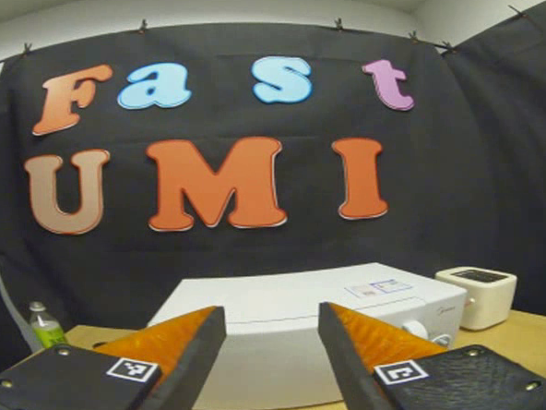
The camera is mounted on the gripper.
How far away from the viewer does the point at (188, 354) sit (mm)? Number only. 94
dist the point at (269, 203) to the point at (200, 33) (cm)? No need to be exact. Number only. 77
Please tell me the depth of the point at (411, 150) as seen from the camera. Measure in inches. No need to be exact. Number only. 39
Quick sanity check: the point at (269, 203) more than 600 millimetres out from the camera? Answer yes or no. yes
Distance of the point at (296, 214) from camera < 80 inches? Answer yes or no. yes
